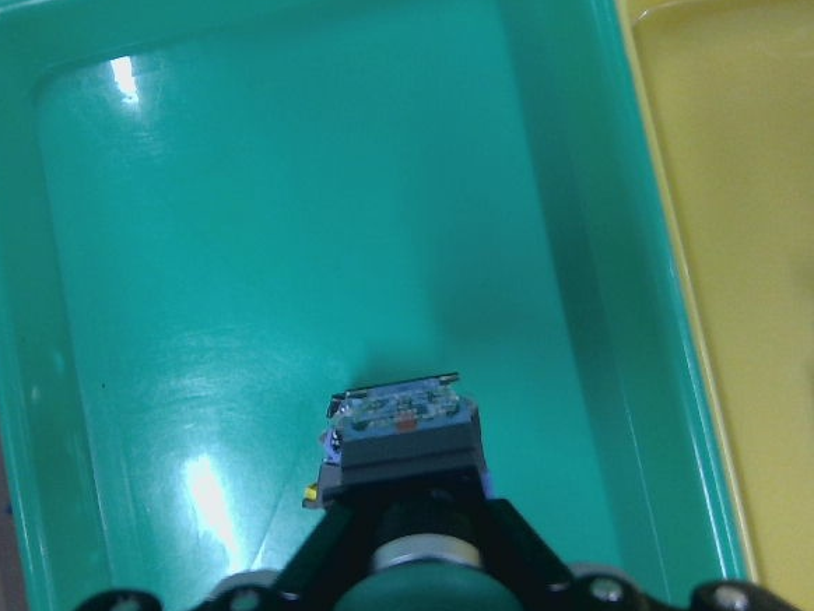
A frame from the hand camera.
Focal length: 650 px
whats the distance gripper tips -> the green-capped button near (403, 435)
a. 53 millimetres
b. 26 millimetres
b

